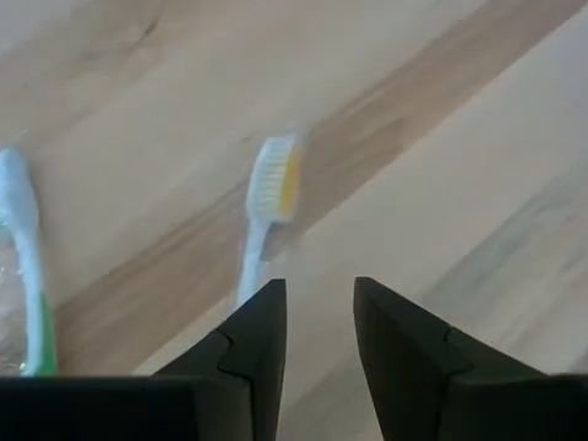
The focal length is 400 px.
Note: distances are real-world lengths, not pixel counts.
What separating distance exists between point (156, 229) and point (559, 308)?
15.0 centimetres

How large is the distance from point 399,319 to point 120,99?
0.136m

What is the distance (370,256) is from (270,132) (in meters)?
0.061

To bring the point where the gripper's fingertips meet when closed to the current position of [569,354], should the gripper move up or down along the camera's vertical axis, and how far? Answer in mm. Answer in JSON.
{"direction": "down", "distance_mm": 28}

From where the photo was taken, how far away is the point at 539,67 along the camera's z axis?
0.160 metres

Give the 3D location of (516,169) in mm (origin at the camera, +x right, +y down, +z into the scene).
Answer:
(85, -20, 153)

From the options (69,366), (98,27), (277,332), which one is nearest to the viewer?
(277,332)

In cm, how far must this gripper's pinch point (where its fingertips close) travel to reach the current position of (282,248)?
4.0

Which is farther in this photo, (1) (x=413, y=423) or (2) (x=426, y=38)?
(2) (x=426, y=38)

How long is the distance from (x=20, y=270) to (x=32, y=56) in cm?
8.6

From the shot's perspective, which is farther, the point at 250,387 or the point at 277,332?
the point at 277,332

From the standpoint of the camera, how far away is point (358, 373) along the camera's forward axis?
139 millimetres

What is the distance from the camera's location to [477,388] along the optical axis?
0.170 feet

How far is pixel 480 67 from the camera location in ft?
0.525

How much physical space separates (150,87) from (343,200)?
0.291 ft

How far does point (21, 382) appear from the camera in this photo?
34 mm

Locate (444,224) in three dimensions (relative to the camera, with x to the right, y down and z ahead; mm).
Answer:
(56, 2, 149)

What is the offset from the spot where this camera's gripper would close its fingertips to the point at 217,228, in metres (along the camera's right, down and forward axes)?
(-0.037, -0.017, 0.037)

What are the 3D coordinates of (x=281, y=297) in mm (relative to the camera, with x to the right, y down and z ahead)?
(-3, 18, 92)

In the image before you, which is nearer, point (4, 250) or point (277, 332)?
point (277, 332)

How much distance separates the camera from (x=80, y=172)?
15.0cm

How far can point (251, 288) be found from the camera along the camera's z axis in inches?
5.63

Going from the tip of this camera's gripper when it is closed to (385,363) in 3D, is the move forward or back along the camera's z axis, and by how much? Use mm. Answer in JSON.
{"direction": "back", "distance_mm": 27}

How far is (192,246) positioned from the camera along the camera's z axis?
0.478ft

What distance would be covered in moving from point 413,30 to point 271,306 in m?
0.135

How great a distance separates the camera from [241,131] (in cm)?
15.4

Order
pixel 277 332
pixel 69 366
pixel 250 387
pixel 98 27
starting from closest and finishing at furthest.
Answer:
pixel 250 387
pixel 277 332
pixel 69 366
pixel 98 27
